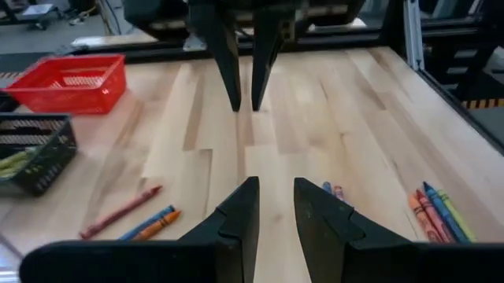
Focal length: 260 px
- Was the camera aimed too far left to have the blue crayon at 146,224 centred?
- no
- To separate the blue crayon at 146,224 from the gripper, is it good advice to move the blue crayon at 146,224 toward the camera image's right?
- no
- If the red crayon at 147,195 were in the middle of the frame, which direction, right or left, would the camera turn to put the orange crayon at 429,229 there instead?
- right
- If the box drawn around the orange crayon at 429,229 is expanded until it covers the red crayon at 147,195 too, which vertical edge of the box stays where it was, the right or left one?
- right
